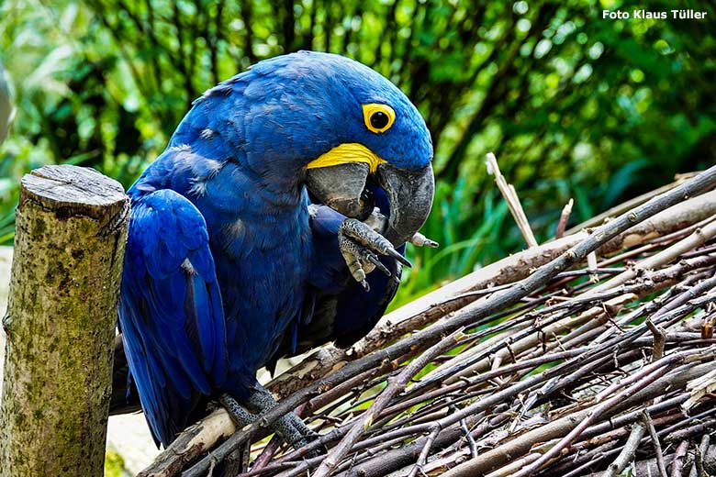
Input: For a two-finger grasp, how wide is the hyacinth macaw in meters?
Output: around 0.189 m
